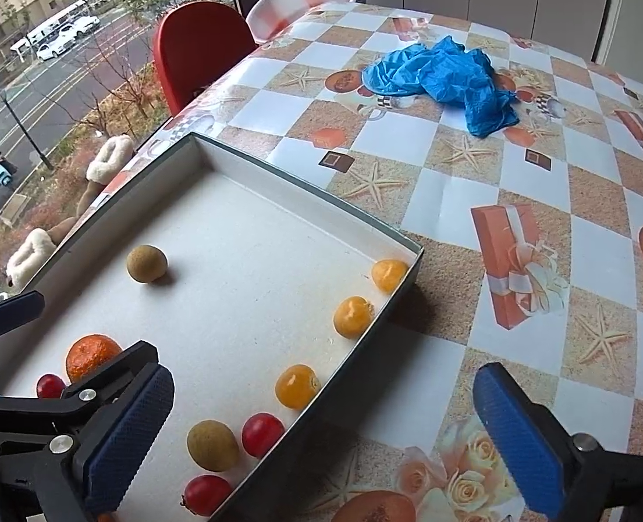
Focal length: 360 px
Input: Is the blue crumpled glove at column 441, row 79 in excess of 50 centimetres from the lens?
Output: Nope
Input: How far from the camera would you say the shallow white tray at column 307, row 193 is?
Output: 22.4 centimetres
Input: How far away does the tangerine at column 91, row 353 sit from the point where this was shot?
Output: 16.7 centimetres
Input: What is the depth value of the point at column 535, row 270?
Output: 20.7 centimetres
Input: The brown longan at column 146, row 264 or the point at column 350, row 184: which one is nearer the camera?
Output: The brown longan at column 146, row 264
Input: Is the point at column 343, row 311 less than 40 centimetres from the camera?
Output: Yep
